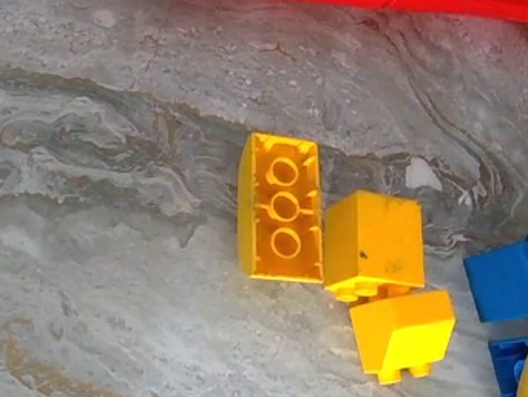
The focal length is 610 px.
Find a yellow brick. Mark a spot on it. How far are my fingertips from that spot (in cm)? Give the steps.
Where the fingertips would meet: at (213, 387), depth ~ 9.3 cm
Yellow brick: at (278, 170), depth ~ 27.2 cm
Ahead = object depth - fingertip depth = 27.2 - 9.3 = 17.9 cm
Right of the fingertips ~ 3.2 cm
Down from the fingertips ~ -3.0 cm
Straight-line distance = sqrt(ahead**2 + right**2 + down**2) = sqrt(17.9**2 + 3.2**2 + (-3.0)**2) = 18.4 cm
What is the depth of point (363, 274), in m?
0.249
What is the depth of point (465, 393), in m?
0.278
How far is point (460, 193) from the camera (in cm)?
31.8
